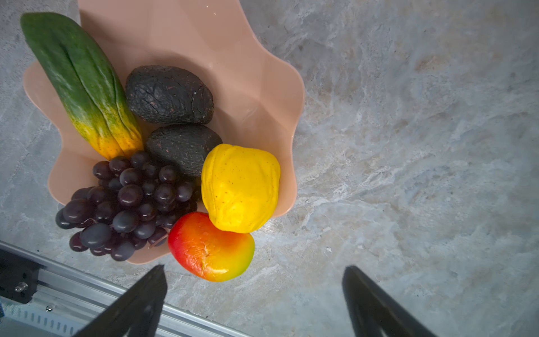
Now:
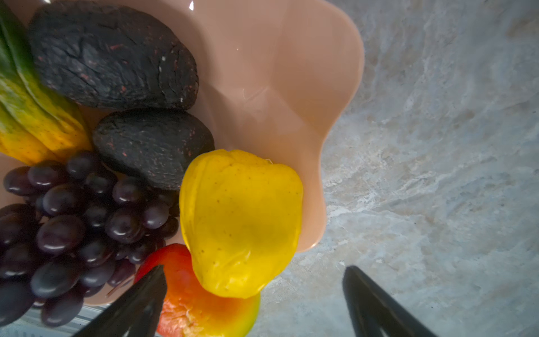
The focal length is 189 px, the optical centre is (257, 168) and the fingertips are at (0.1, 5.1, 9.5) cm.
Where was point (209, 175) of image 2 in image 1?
[220, 153]
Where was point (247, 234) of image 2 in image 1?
[242, 183]
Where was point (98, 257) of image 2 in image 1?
[148, 214]
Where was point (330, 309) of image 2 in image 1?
[324, 298]
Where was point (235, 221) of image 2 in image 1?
[235, 174]
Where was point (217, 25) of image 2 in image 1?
[225, 74]
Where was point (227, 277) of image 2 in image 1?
[231, 213]
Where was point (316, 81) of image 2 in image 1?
[283, 101]
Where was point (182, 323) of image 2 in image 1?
[202, 254]
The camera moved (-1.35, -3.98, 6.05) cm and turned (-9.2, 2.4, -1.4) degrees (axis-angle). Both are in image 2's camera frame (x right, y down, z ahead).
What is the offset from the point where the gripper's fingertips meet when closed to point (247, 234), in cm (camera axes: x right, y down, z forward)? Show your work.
Match in image 1: (242, 183)
Lens distortion: small
Without the rotation = (242, 183) rotated by (9.2, -2.4, 1.4) degrees = (234, 152)
Disparity in y = 152 − 234 = -82 px
Pixels from centre = 152 − 168 = -16 px
Depth = (focal length × move down − pixels from centre × move ahead) ÷ disparity = (189 × (-3.98) − (-16) × 6.05) ÷ (-82) = (-752.22 − (-96.8)) ÷ (-82) = -655.42 ÷ (-82) = 8.0 cm
Right of the camera ≈ -0.5 cm
Down from the camera ≈ 2.6 cm
From the fingertips = (right, down, depth) − fingertips = (-0.5, 2.6, 8.0) − (0.1, 5.1, 9.5) = (-0.6, -2.5, -1.5) cm
Between the fingers? no
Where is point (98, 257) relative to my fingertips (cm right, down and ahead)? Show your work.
Match in image 1: (148, 214)
Lens distortion: small
Without the rotation = (148, 214) rotated by (9.2, -2.4, 1.4) degrees = (139, 181)
Disparity in y = 181 − 257 = -76 px
Pixels from centre = 181 − 168 = 13 px
Depth = (focal length × move down − pixels from centre × move ahead) ÷ disparity = (189 × (-3.98) − 13 × 6.05) ÷ (-76) = (-752.22 − 78.65) ÷ (-76) = -830.87 ÷ (-76) = 10.9 cm
Right of the camera ≈ -9.2 cm
Down from the camera ≈ 4.8 cm
From the fingertips = (right, down, depth) − fingertips = (-9.2, 4.8, 10.9) − (0.1, 5.1, 9.5) = (-9.3, -0.3, 1.4) cm
Between the fingers? no
